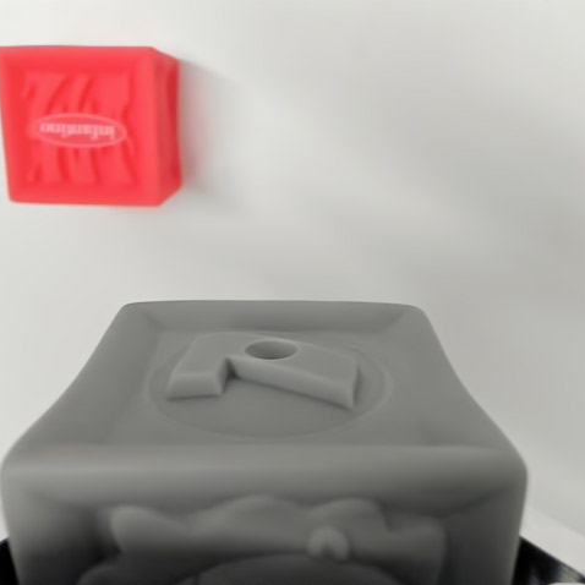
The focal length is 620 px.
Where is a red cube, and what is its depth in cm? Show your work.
Location: (87, 113)
Edges: (3, 126), (176, 126)
Apparent span = 176 − 3 = 173 px
Real span ≈ 6.5 cm
Distance = focal length × real span / apparent span = 620 × 6.5 / 173 = 23.3 cm
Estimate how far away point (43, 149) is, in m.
0.22
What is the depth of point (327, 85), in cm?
26.0
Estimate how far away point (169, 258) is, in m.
0.28
